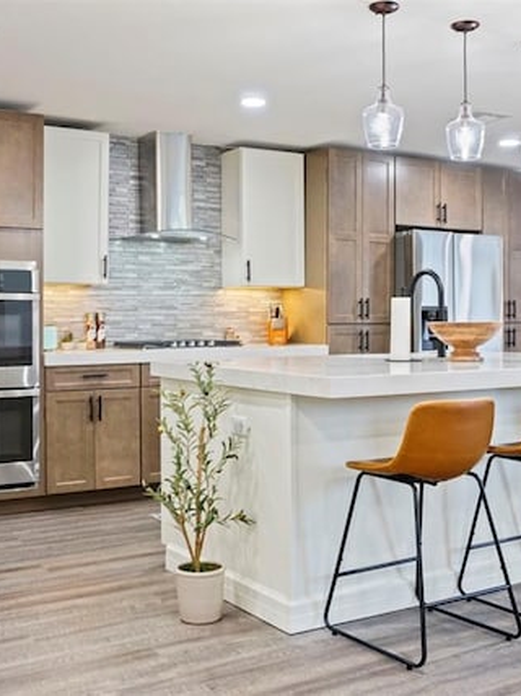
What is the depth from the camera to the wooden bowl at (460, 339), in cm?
406.2
